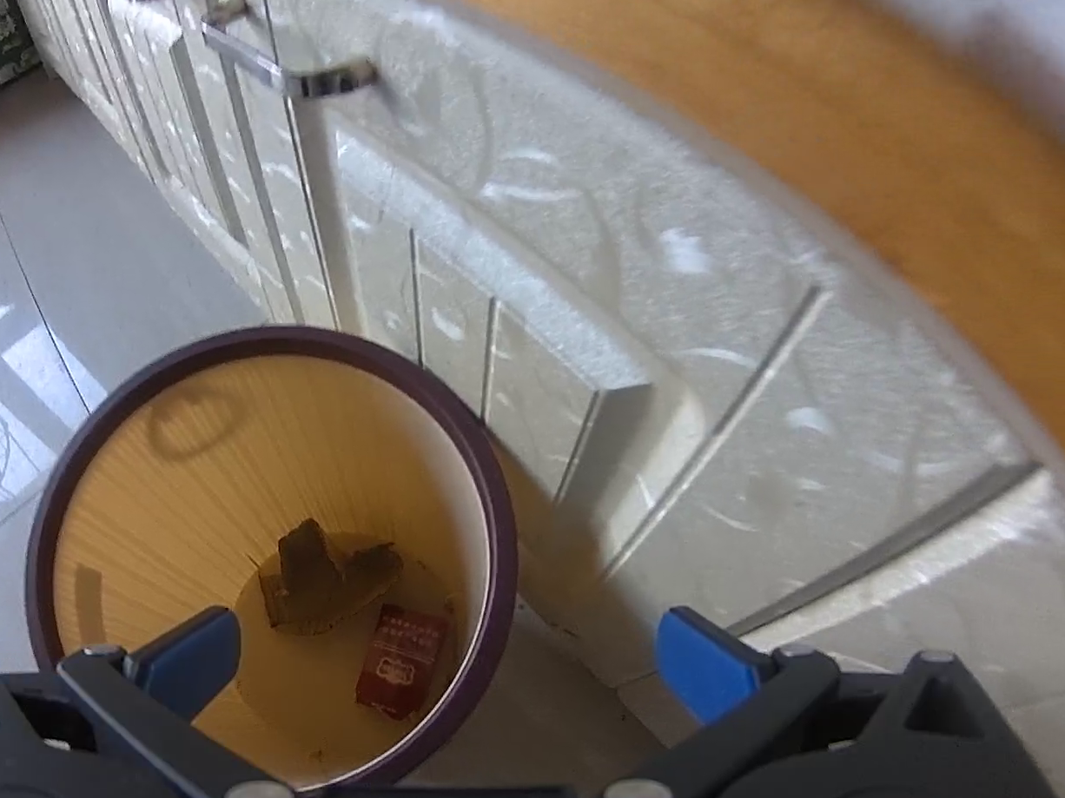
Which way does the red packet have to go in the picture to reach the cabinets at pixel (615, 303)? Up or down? Up
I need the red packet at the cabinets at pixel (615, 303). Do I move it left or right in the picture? Right
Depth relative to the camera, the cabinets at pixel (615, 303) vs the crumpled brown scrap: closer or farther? Closer
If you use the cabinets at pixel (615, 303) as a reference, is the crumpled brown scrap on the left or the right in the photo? Left
